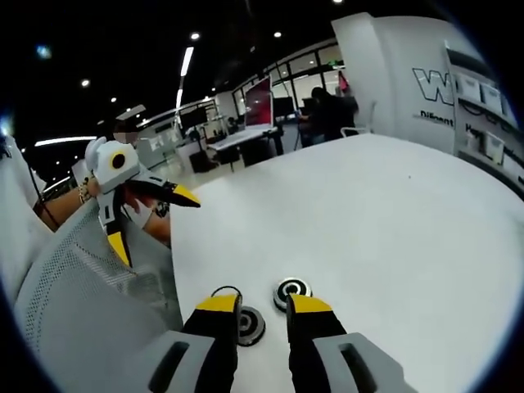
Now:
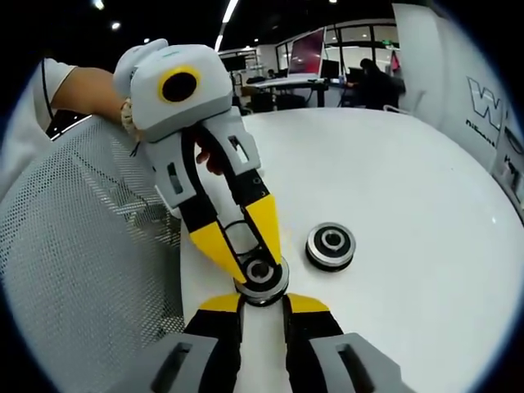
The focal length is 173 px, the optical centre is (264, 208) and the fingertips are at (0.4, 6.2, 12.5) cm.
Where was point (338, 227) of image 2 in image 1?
[296, 279]
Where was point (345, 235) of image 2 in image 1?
[301, 284]
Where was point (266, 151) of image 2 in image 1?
[233, 214]
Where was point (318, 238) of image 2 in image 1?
[280, 291]
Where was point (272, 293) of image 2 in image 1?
[252, 337]
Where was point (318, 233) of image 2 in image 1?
[280, 287]
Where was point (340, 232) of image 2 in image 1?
[296, 283]
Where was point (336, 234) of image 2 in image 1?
[294, 285]
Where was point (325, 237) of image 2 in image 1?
[285, 289]
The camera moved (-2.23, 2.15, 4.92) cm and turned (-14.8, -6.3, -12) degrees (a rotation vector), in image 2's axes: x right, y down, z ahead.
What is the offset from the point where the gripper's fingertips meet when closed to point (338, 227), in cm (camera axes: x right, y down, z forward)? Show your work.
Match in image 1: (296, 279)
Lens distortion: too large to triangulate
Depth by eye ≈ 14.2 cm
Right of the camera ≈ 6.5 cm
Down from the camera ≈ 1.7 cm
From the fingertips = (right, down, depth) - fingertips = (6.5, 1.7, 14.2) - (0.4, 6.2, 12.5) = (6.1, -4.5, 1.7) cm
If I closed now, would that point be between the fingertips? no
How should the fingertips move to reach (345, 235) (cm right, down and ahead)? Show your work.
Match in image 1: (301, 284)
Lens distortion: too large to triangulate
Depth by eye ≈ 13.4 cm
Right of the camera ≈ 6.8 cm
Down from the camera ≈ 2.3 cm
From the fingertips = (right, down, depth) - fingertips = (6.8, 2.3, 13.4) - (0.4, 6.2, 12.5) = (6.4, -3.9, 0.9) cm
If I closed now, would that point be between the fingertips? no
